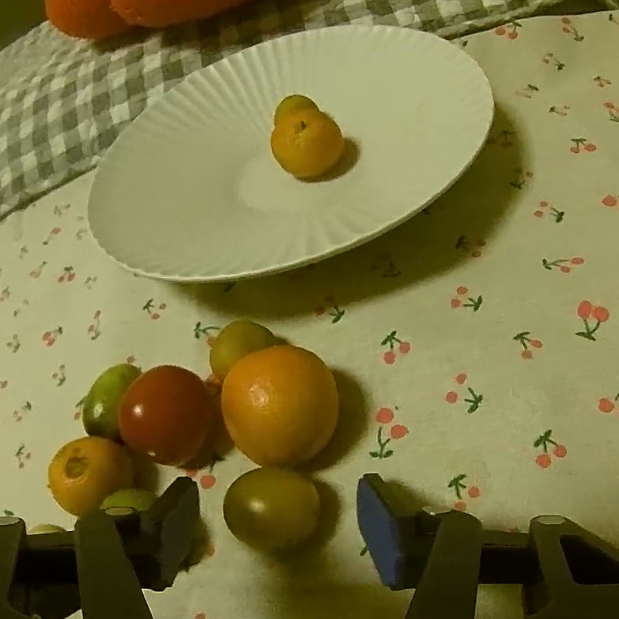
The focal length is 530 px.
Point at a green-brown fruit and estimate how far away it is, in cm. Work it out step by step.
Pixel: (272, 509)
Edge pixels: (224, 497), (320, 523)
Size in pixels = sqrt((320 - 224)^2 + (523 - 497)^2) = 99 px
Real size: about 3.2 cm
Distance from the camera = focal length * real size / size in pixels = 530 * 3.2 / 99 = 17.1 cm
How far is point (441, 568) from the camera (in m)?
0.076
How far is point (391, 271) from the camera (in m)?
0.216
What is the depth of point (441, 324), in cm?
19.3
